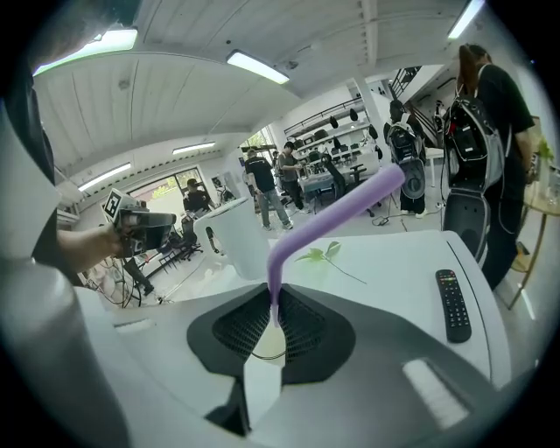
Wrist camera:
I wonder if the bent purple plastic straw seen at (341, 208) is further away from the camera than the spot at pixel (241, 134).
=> no
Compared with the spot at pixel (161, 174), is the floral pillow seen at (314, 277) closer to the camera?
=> I can't find the floral pillow in this picture.
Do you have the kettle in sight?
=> no
